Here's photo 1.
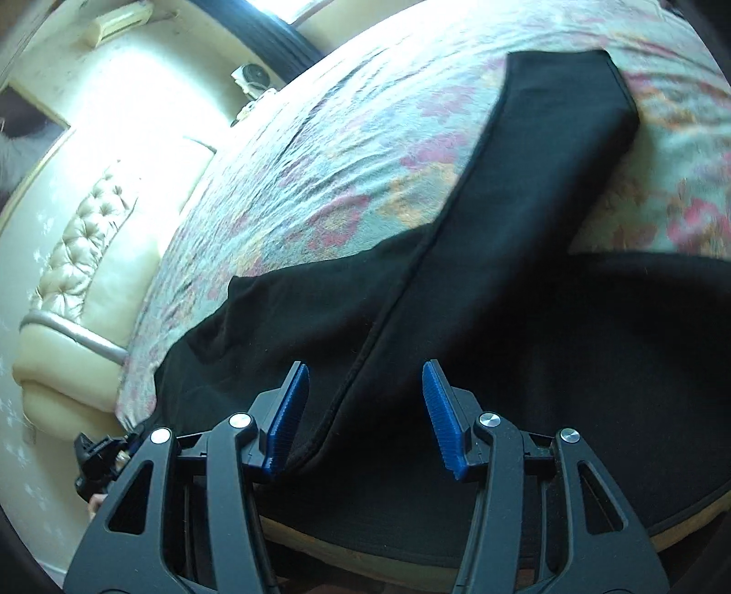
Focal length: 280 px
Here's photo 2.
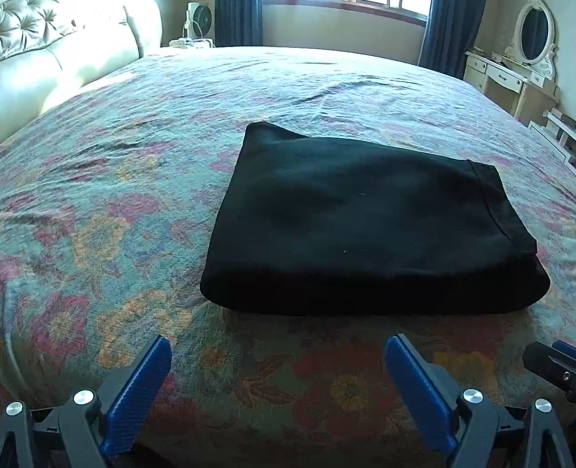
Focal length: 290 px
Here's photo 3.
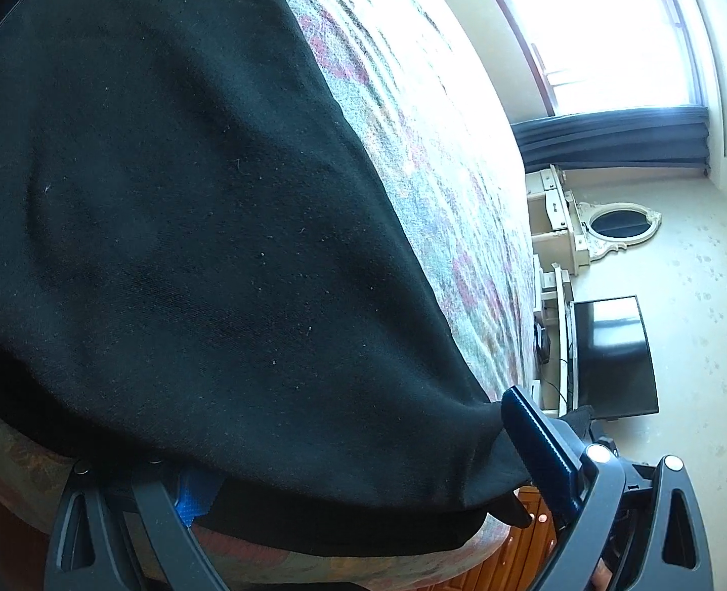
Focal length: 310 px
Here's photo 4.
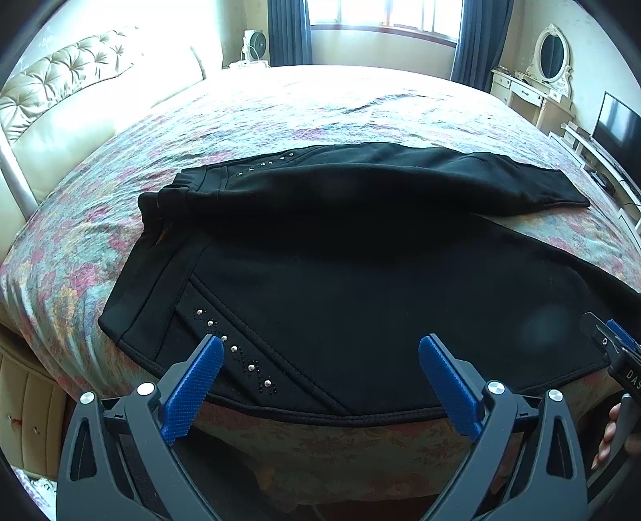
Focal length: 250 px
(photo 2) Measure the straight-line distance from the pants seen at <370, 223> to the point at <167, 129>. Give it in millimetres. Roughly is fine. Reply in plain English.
About 388 mm.
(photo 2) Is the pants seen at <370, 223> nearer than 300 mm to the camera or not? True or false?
true
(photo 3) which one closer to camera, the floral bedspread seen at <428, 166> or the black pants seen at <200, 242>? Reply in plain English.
The black pants is in front.
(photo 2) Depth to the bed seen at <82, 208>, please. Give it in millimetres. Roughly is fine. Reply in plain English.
About 273 mm.
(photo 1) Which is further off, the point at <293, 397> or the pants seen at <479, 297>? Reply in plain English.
Probably the pants seen at <479, 297>.
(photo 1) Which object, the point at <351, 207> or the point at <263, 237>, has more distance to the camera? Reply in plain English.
the point at <263, 237>
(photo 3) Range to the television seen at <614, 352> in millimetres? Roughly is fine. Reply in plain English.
The television seen at <614, 352> sits about 1337 mm away.
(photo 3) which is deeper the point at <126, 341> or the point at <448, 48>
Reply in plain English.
The point at <448, 48> is more distant.
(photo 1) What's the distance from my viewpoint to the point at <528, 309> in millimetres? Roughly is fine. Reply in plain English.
Roughly 140 mm from the viewpoint.
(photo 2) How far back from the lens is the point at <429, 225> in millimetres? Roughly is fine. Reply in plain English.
It's roughly 201 mm from the lens.
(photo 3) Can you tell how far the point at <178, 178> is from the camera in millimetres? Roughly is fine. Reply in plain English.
About 87 mm from the camera.
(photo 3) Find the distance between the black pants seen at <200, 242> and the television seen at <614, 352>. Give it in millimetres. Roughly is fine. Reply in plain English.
About 1982 mm.
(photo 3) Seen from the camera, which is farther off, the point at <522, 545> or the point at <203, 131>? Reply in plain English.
The point at <522, 545>.
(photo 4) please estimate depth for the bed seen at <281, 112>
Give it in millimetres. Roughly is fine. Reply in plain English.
I'd estimate 485 mm.
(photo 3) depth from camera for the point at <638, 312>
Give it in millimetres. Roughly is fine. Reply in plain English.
1384 mm or so.
